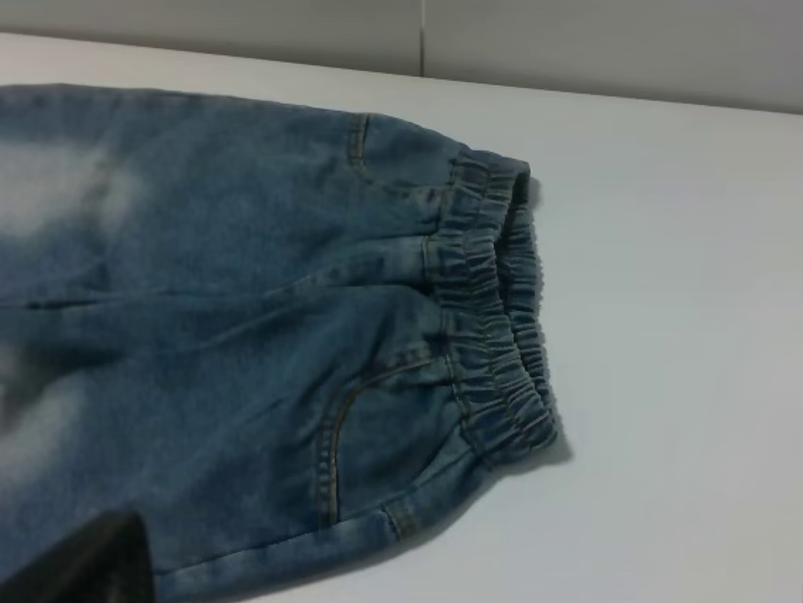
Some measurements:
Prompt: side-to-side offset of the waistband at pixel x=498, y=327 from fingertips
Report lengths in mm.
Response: right: 32 mm

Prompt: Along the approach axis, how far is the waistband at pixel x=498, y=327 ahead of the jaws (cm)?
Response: roughly 34.6 cm

